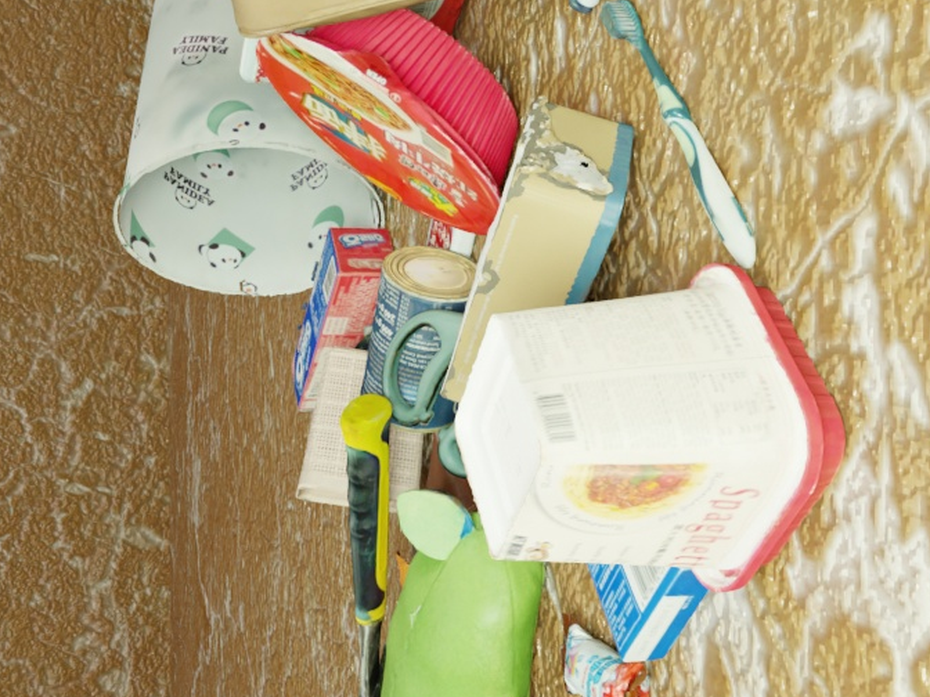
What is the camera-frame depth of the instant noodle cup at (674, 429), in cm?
52.7
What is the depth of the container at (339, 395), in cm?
97.0
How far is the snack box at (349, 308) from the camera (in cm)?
114.5
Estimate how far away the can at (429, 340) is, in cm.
87.9
